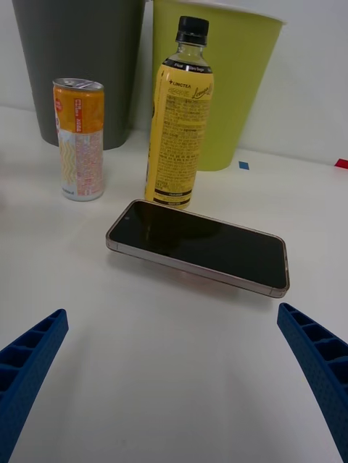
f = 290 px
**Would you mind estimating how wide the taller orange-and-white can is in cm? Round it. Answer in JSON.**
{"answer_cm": 5}

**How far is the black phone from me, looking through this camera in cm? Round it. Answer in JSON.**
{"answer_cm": 26}

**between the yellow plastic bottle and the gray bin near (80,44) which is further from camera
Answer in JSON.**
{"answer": "gray bin"}

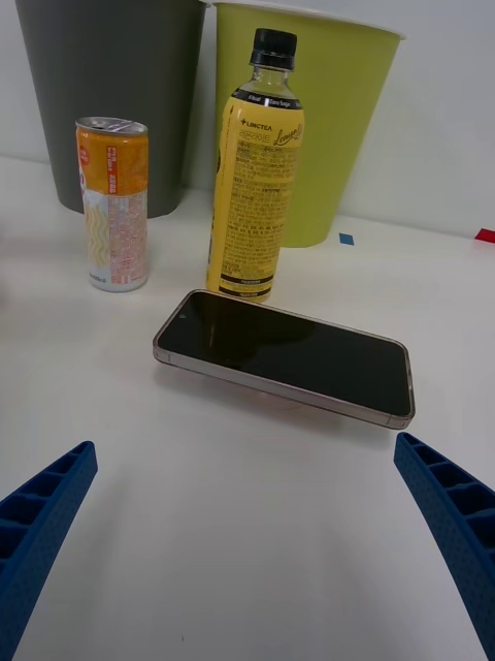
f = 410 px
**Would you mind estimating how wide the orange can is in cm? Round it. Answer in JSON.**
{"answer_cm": 5}

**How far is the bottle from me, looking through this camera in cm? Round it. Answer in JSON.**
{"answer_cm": 30}

